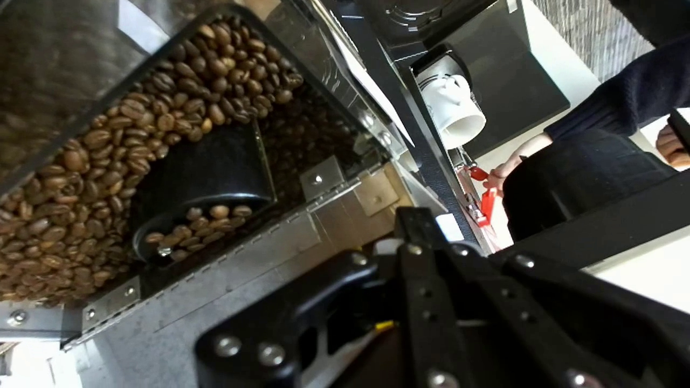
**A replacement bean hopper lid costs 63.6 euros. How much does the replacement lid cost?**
63.6 euros

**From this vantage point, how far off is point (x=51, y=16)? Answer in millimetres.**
I'd say 180 millimeters.

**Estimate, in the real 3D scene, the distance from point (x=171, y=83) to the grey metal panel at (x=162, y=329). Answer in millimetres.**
Straight line: 150 millimeters.

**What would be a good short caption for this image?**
Coffee beans up close at the machine

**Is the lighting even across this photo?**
No, some areas are bright and washed out while others are quite dark.

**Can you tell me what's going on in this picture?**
A tilted close-up shows a clear-lidded container of coffee beans beside a white cup in a machine, with black gripper parts in front and a person's hand near something red.

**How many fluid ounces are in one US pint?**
16 fluid ounces

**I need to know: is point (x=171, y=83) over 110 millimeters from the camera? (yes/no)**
Yes.

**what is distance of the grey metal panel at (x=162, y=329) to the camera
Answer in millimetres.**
The grey metal panel at (x=162, y=329) sits about 245 millimeters away.

